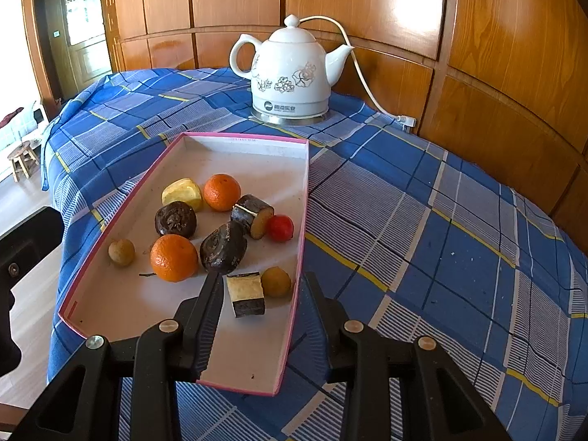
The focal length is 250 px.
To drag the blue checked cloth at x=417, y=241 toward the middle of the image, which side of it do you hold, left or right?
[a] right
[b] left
[b] left
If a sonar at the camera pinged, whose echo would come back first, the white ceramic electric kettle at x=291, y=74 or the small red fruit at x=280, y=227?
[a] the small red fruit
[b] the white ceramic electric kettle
[a] the small red fruit
